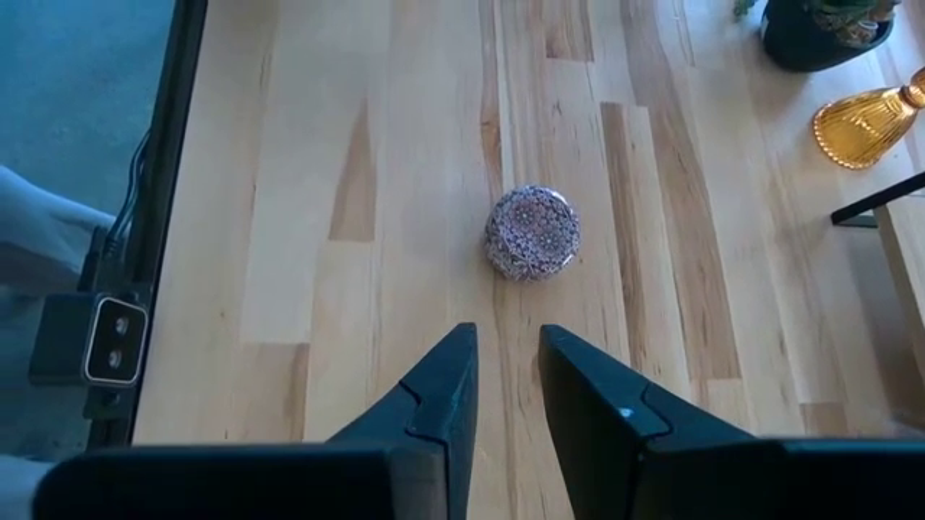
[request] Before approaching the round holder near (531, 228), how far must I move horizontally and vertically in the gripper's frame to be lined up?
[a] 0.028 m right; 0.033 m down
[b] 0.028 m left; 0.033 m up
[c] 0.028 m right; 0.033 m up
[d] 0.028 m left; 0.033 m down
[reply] [a] 0.028 m right; 0.033 m down
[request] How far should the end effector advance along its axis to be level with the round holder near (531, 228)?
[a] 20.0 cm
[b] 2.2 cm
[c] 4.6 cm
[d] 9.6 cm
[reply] [a] 20.0 cm
